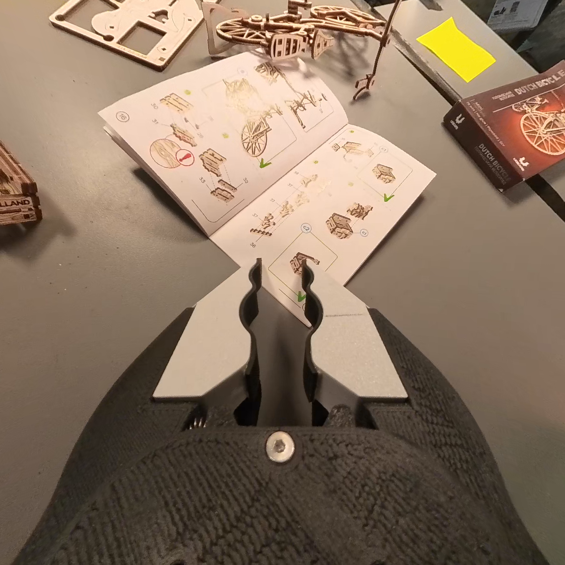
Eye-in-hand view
[INFO] the yellow sticky note seen at (455, 48) distance from viewpoint: 28.2 centimeters
[INFO] distance camera to the dark kit box seen at (513, 137): 21.5 centimeters
[INFO] farther target (the surface at (317, 556), the surface at (493, 377)): the surface at (493, 377)
[INFO] sensor-to-open instruction booklet seen at (244, 153) distance: 16.7 centimeters
[INFO] distant one of the surface at (333, 233), the surface at (459, 232): the surface at (459, 232)
[INFO] relative depth the surface at (404, 206) wrt the surface at (290, 310): 2.9 centimeters
